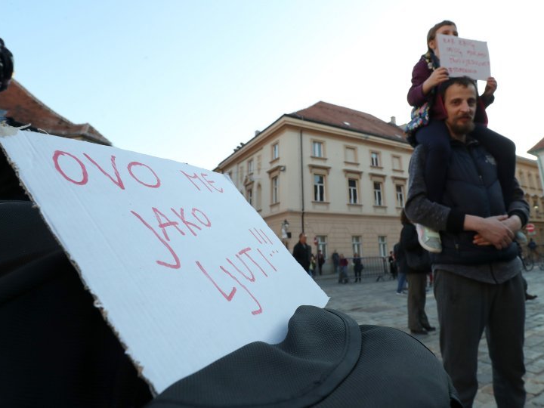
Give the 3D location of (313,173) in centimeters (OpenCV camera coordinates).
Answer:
(247, -184, 1884)

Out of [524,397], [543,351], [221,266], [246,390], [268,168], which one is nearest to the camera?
[246,390]

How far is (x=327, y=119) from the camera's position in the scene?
71.1 feet

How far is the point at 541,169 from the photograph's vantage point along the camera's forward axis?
67.6 ft

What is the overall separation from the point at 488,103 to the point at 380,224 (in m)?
19.2

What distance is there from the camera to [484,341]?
3228mm

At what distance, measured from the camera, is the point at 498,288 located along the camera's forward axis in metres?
1.39

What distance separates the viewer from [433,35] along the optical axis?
1.87 metres

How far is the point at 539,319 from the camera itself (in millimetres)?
3954

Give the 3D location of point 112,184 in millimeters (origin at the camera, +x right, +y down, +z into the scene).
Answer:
(-299, -36, 590)

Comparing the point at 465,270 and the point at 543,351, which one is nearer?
the point at 465,270

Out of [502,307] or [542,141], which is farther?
[542,141]

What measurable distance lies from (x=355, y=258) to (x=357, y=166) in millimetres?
8166

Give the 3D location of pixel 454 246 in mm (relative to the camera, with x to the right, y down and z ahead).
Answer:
(827, 193, 1420)

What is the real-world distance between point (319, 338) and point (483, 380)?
2463 millimetres

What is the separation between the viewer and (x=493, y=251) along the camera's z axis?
54.0 inches

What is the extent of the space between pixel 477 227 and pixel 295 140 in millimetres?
17890

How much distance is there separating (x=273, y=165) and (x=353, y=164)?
16.9ft

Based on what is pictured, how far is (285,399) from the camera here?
1.20 ft

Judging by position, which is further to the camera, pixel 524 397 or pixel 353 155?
pixel 353 155

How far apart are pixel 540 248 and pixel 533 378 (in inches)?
1029

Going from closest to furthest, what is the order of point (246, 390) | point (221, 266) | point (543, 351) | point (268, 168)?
point (246, 390), point (221, 266), point (543, 351), point (268, 168)

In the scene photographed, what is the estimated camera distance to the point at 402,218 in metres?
4.57
